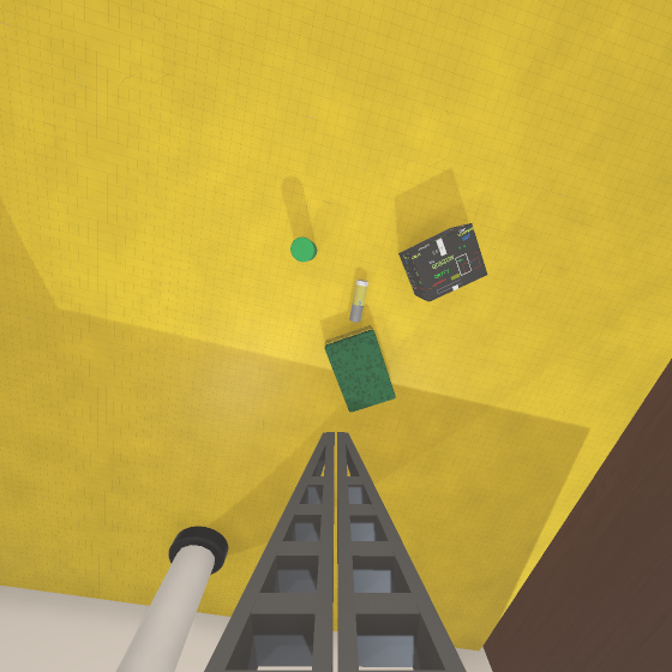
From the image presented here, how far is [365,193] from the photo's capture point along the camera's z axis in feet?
0.977

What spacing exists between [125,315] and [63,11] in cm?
29.0

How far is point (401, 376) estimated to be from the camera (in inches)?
14.32

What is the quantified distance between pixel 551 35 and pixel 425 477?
21.30 inches

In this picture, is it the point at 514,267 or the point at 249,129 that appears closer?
the point at 249,129

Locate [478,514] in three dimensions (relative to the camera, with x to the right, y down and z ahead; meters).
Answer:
(0.234, 0.294, 0.439)

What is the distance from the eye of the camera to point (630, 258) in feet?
1.061

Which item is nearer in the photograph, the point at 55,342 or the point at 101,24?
the point at 101,24

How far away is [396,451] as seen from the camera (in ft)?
1.312

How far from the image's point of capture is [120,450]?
0.391 metres

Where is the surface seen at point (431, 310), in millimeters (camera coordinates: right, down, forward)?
(121, -33, 338)

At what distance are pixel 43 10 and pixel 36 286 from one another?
0.269 metres

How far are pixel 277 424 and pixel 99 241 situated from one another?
0.312 meters

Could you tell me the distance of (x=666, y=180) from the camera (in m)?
0.299

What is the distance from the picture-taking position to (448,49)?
262 millimetres

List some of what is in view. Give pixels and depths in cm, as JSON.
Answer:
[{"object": "box", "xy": [444, 263], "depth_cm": 27.1}, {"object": "sponge", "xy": [360, 369], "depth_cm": 33.2}, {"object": "cylinder", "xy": [303, 250], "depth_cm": 26.2}, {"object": "battery", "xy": [358, 300], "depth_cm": 31.8}]

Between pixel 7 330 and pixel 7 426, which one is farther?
pixel 7 426

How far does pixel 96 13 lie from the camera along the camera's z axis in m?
0.250
